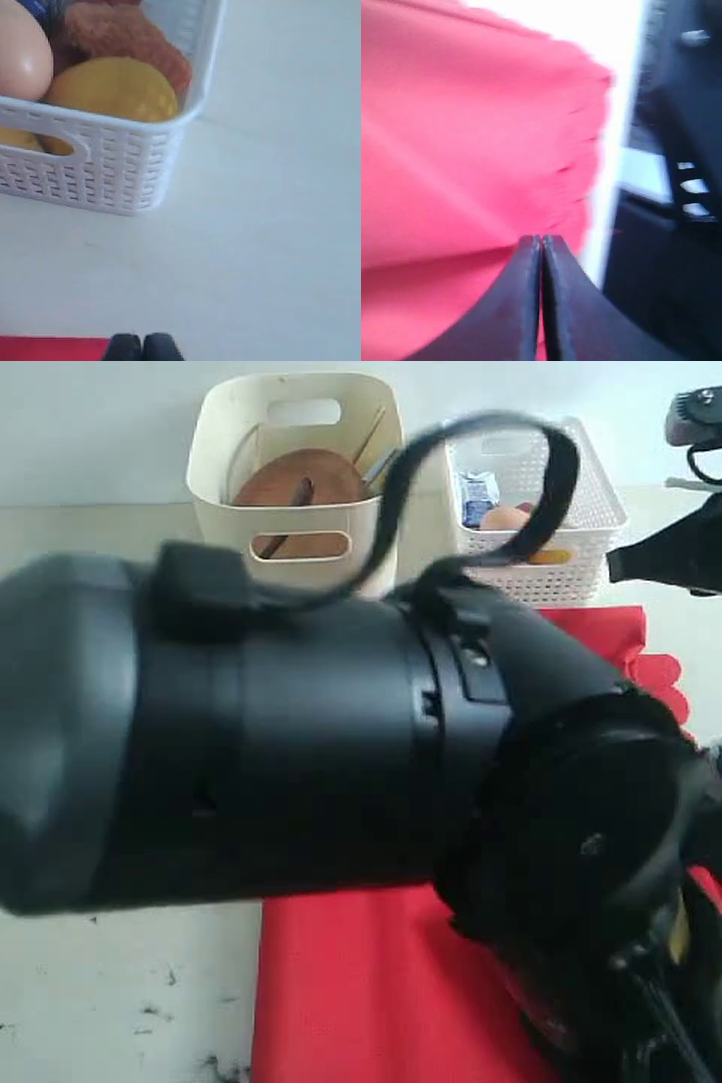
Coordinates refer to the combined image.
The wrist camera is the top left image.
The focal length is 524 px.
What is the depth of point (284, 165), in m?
0.277
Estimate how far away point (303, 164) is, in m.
0.278
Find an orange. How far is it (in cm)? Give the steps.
Position in the image: (113, 89)
Endpoints: (59, 75), (176, 97)
Size in pixels = sqrt((176 - 59)^2 + (97 - 75)^2) = 119 px
Actual size: about 5.4 cm
Distance from the camera = focal length * actual size / size in pixels = 524 * 5.4 / 119 = 23.8 cm
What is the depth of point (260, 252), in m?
0.256
